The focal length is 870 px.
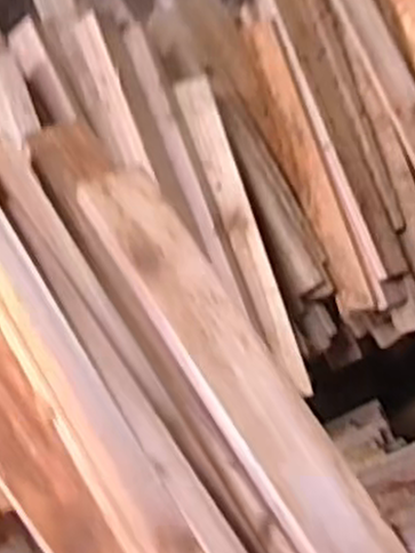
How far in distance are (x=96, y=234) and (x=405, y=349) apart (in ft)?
4.12

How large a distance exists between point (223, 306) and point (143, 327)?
5.6cm

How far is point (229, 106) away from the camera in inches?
50.63

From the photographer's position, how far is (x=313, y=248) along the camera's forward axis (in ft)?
4.20

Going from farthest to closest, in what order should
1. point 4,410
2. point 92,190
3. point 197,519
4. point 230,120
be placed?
point 230,120 > point 92,190 > point 4,410 > point 197,519

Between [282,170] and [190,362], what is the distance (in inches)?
31.47

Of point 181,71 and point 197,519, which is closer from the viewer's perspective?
point 197,519

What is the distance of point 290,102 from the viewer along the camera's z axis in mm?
1321

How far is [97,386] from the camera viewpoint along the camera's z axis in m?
0.51

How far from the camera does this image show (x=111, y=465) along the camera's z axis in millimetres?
501

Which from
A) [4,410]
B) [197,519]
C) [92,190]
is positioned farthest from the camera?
[92,190]

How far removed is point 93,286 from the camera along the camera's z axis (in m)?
0.56

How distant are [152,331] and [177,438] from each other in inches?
3.08

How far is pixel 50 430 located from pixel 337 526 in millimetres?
183

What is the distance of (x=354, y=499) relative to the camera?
52.2 cm

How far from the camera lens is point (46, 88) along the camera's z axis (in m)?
1.24

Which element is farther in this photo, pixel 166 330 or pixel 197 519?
pixel 166 330

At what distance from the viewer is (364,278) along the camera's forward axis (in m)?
1.30

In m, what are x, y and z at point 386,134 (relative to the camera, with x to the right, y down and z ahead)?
(0.285, -0.226, 1.358)

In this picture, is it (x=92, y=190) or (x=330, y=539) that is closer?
(x=330, y=539)

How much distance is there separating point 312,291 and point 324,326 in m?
0.09

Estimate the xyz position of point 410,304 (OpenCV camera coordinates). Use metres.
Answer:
(0.314, 0.043, 1.328)

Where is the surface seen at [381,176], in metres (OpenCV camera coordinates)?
(0.272, -0.156, 1.342)
